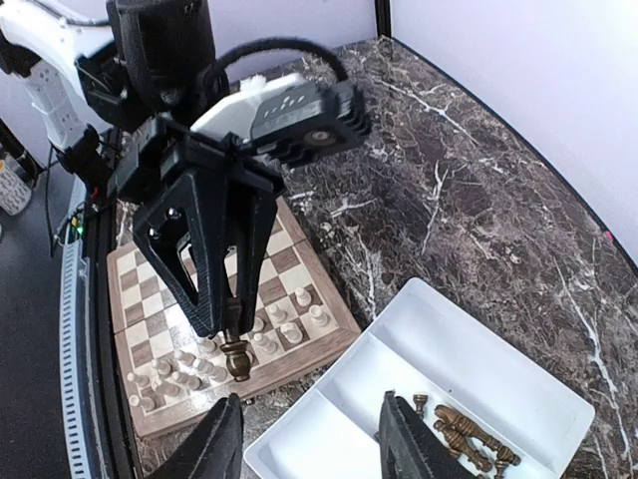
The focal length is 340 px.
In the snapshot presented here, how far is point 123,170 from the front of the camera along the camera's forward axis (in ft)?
0.546

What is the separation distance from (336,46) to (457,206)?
0.596m

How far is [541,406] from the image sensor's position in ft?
0.928

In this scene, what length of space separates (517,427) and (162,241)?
375mm

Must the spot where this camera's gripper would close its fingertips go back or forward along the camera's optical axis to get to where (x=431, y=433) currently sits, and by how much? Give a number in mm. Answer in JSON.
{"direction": "back", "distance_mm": 23}

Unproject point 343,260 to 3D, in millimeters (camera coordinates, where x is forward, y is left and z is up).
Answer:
(430, -42, -26)

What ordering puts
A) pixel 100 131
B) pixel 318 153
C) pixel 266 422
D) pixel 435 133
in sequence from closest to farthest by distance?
pixel 318 153
pixel 266 422
pixel 435 133
pixel 100 131

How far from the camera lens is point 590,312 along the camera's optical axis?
0.324 m

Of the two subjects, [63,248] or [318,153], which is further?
[63,248]

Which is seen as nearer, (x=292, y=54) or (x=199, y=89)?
(x=199, y=89)

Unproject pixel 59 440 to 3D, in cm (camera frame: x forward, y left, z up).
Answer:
(33.5, 35.5, -28.3)

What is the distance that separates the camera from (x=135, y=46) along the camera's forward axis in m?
0.161

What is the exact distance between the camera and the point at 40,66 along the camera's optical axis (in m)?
0.325

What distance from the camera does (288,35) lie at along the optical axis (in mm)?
731

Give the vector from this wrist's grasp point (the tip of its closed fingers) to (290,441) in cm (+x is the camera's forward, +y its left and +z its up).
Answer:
(22.4, 2.1, -16.0)

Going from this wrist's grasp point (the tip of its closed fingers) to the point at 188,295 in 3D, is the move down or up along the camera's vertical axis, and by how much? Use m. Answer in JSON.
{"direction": "up", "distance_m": 0.024}

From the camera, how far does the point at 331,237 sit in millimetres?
453

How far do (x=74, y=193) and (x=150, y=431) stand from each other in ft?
1.807

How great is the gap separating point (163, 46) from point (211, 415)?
0.188m

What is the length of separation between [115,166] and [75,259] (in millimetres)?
230

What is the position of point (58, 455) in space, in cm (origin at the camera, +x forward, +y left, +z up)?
(32.2, 35.4, -30.2)

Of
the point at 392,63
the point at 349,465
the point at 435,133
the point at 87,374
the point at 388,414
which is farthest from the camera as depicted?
the point at 392,63

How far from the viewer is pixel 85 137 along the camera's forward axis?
504 mm

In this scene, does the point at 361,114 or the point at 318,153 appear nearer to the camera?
the point at 361,114

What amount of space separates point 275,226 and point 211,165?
282 millimetres

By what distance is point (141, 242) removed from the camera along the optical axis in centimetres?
17.7

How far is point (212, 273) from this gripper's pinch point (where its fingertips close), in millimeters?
85
